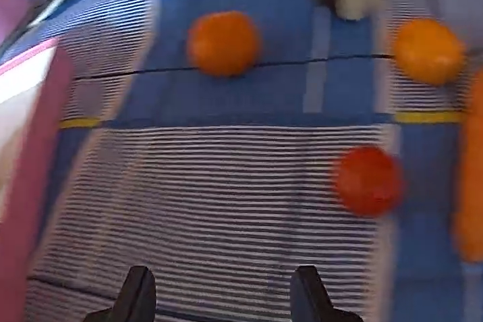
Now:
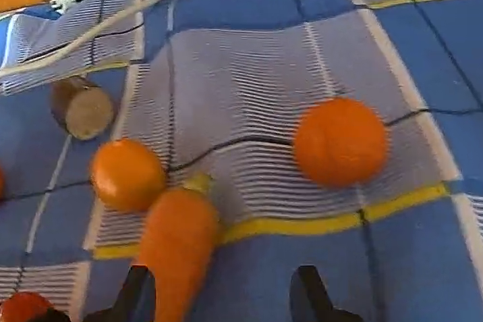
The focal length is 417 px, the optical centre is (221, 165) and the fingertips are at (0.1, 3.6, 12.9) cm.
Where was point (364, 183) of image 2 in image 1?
out of view
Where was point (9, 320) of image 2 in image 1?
[361, 170]
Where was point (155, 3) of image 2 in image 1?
out of view
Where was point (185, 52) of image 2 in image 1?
out of view
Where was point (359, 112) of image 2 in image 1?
out of view
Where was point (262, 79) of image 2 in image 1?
out of view
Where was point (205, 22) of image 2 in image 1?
out of view
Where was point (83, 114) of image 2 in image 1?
out of view
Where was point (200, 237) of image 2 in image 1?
out of view
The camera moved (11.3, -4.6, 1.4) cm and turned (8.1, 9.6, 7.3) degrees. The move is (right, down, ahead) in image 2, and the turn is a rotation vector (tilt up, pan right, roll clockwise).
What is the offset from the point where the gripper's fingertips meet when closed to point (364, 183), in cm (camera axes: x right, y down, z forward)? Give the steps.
Match in image 1: out of view, so can't triangulate
Depth by eye ≈ 17.0 cm
Right of the camera ≈ 6.1 cm
Down from the camera ≈ 0.8 cm
Offset = (right, down, depth) - fingertips = (6.1, 0.8, 17.0) - (0.1, 3.6, 12.9) = (6.0, -2.8, 4.1) cm
Between the fingers? no
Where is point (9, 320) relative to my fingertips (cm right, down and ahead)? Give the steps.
Match in image 1: (361, 170)
Lens distortion: too large to triangulate
Depth by eye ≈ 15.0 cm
Right of the camera ≈ -8.9 cm
Down from the camera ≈ 6.5 cm
Offset = (right, down, depth) - fingertips = (-8.9, 6.5, 15.0) - (0.1, 3.6, 12.9) = (-9.0, 2.9, 2.1) cm
Between the fingers? no
